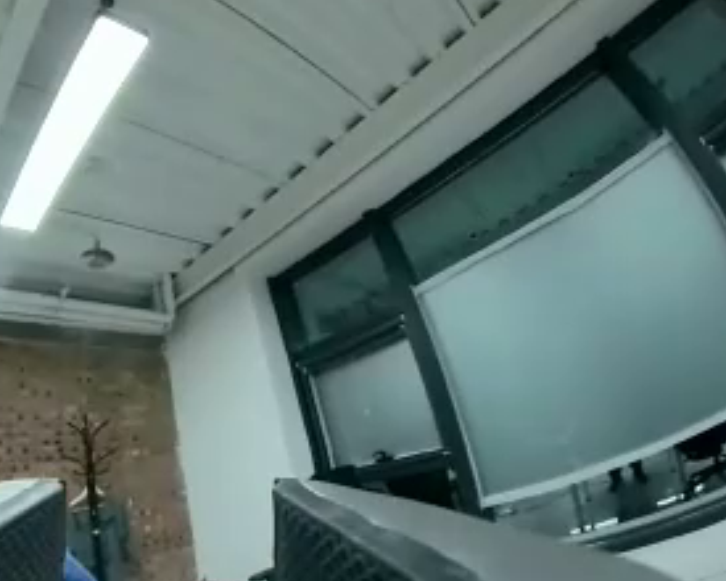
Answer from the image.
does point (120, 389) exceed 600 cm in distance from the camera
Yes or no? no
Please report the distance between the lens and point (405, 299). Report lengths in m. roughly 2.575 m
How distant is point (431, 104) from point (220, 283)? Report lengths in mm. roughly 1957 mm
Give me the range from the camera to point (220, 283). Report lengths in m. roughly 3.033 m
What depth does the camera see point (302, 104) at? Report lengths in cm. roughly 211.1 cm
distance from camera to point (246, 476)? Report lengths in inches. roughly 102.5 in
